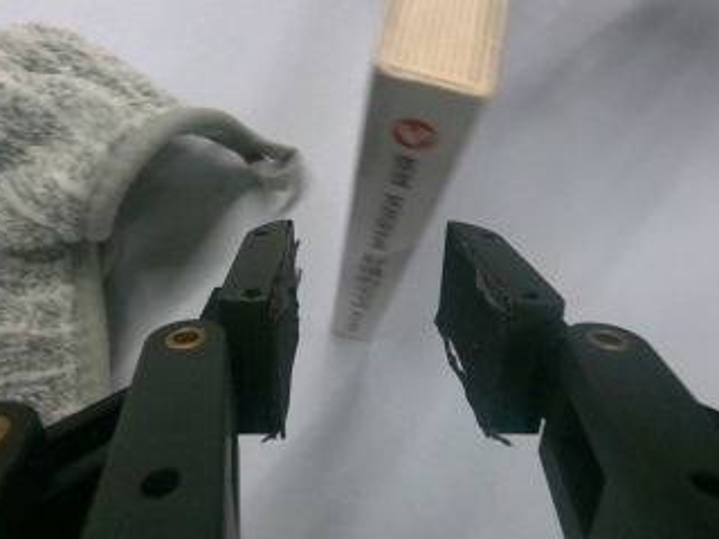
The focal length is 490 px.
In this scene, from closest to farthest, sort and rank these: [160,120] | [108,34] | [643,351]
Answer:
[643,351] < [160,120] < [108,34]

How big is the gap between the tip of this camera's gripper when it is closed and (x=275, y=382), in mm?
40

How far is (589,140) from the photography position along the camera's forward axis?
0.742ft

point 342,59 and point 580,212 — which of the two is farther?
point 342,59

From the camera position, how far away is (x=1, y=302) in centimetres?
14.0

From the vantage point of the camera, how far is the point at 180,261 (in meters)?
0.19

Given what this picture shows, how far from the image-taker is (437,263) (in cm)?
19.6

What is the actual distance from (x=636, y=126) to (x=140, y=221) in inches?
8.89

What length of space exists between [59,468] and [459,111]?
0.241 feet

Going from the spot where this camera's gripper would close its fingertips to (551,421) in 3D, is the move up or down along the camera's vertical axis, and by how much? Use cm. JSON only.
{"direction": "down", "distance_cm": 2.2}

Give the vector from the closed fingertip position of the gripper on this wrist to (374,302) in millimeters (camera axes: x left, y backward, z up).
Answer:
(1, -24, -7)

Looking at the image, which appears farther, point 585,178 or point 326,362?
point 585,178

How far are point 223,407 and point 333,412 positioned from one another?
113mm

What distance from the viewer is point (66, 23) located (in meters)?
0.23

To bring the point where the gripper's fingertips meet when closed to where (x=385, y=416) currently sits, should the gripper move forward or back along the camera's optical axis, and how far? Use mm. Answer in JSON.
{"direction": "forward", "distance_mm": 59}

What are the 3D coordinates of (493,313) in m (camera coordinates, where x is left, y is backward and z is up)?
(-0.023, -0.084, -0.007)

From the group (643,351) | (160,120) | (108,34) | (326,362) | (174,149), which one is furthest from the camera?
(108,34)

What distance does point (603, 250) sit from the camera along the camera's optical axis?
20.4 cm

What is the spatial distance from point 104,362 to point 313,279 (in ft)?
0.26

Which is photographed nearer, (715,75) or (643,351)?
(643,351)

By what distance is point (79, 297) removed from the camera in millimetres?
153

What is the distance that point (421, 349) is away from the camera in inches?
7.15

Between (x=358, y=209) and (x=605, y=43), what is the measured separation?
0.23 metres

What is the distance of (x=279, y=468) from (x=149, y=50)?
0.642 ft

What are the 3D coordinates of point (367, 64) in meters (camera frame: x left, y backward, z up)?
(-0.004, -0.232, 0.098)

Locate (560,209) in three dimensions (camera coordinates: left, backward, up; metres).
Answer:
(-0.085, -0.210, 0.025)

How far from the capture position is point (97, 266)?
16.1 centimetres
